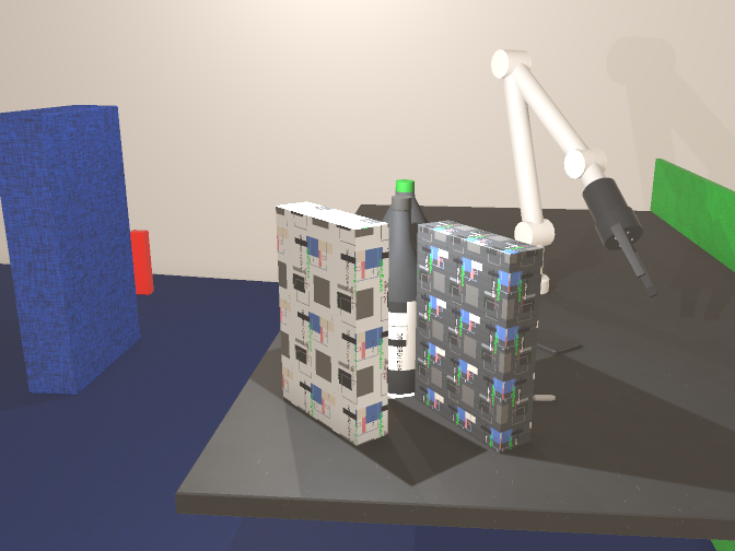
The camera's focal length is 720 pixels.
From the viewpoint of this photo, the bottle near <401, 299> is 106.2 centimetres away.
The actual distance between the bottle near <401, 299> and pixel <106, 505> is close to 140.2 centimetres.
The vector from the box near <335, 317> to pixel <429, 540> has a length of 114.9 centimetres.
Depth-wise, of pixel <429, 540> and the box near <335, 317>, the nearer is the box near <335, 317>.
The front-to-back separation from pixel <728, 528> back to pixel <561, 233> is 136.1 centimetres.
